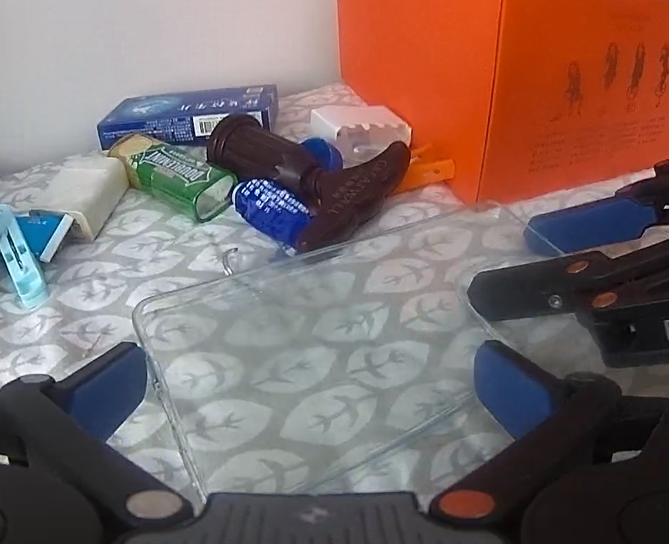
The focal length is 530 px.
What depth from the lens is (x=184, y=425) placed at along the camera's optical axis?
0.137 meters

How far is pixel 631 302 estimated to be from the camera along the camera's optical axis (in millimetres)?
105

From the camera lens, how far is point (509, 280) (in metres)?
0.144

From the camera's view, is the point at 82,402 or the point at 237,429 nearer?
the point at 82,402

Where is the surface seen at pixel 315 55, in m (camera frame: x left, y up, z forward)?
(0.012, 0.152, 0.353)

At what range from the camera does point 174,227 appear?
0.219 metres

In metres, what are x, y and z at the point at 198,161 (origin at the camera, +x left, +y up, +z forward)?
(0.062, 0.050, 0.233)

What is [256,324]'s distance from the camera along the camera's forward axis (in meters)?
0.168

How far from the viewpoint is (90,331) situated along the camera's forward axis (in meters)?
0.165

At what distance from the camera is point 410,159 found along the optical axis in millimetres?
220

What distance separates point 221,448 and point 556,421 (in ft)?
0.281

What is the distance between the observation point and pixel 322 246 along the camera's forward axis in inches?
7.75

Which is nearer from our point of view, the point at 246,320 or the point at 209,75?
the point at 246,320

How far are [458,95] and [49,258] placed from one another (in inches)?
7.14

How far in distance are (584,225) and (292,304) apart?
10.6 cm

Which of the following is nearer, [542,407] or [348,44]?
[542,407]

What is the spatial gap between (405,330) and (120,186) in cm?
15.3

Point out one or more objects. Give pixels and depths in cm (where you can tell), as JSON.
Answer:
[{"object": "green gum bottle", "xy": [175, 179], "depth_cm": 22.3}, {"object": "blue carton", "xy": [190, 116], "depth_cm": 25.8}, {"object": "light blue clip", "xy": [20, 262], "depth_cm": 17.9}, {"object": "orange box", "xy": [618, 83], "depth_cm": 20.5}, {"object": "clear glass dish", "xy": [298, 355]}, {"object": "cream block", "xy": [90, 190], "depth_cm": 21.6}]
